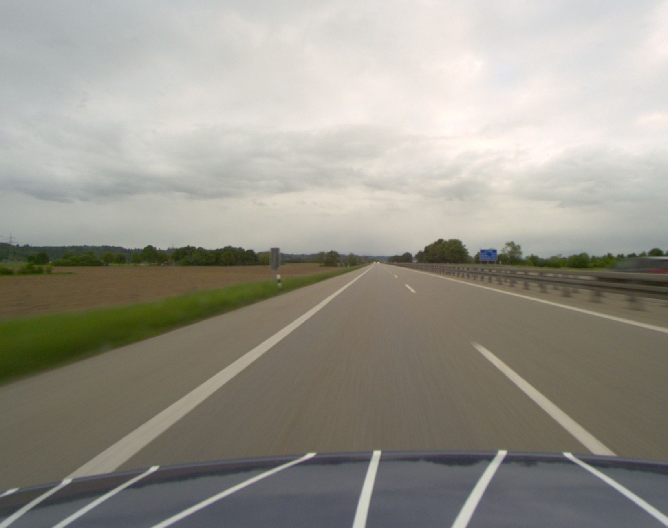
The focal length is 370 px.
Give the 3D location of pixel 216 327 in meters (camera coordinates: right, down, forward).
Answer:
(-3.15, 1.76, 10.73)

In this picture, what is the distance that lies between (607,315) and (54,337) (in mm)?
12631

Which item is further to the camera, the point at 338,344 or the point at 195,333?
the point at 195,333

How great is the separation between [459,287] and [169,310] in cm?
1472

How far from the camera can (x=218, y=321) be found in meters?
11.7

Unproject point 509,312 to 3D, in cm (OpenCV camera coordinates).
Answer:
(514, 141, 1022)

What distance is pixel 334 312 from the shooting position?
12.5 metres

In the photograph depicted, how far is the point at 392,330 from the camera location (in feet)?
28.6

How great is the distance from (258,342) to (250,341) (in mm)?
240

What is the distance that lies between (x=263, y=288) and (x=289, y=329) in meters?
10.0

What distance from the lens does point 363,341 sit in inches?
306

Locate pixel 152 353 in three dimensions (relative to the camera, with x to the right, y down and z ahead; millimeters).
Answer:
(-3537, 1787, 7901)

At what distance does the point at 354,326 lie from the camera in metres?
9.65

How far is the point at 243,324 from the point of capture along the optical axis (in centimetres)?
1099

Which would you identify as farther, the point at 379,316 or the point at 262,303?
the point at 262,303

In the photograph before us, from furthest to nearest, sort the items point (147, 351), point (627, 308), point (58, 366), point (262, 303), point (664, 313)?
point (262, 303) > point (627, 308) > point (664, 313) > point (147, 351) > point (58, 366)

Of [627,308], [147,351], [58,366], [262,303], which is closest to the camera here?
[58,366]

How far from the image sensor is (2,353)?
6.53m

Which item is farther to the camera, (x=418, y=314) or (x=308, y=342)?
(x=418, y=314)

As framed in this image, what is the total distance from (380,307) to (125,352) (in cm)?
761

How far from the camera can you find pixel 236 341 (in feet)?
28.1

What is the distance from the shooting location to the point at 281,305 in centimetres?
1520

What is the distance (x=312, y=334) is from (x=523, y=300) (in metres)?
8.67
